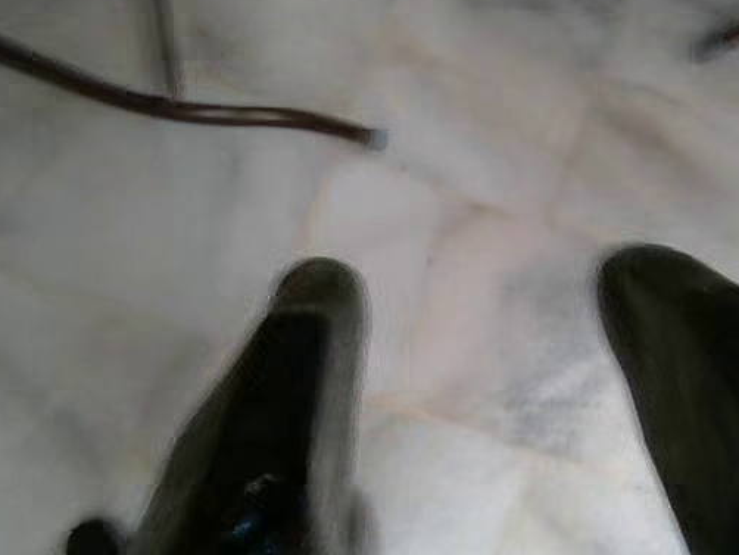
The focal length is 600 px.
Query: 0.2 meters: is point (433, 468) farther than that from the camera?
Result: Yes.
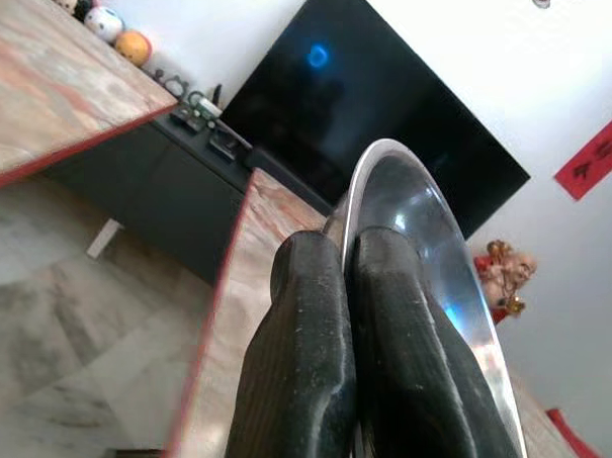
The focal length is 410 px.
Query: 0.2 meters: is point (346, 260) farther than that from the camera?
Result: No.
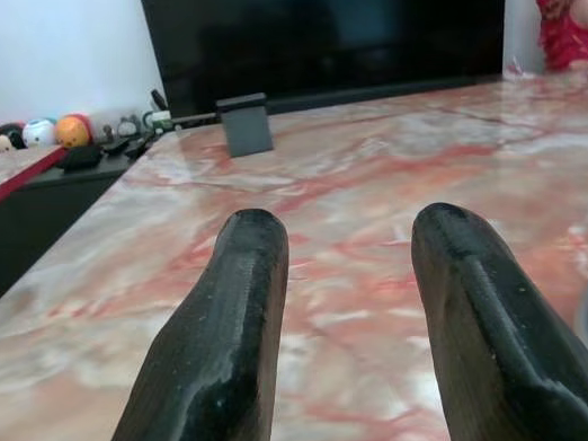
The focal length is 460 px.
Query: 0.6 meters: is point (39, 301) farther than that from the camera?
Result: No.
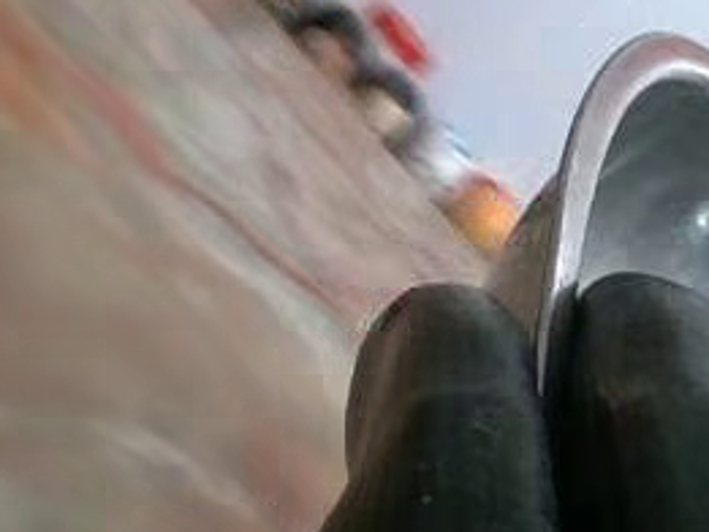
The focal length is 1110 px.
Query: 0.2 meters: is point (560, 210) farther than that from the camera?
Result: No.
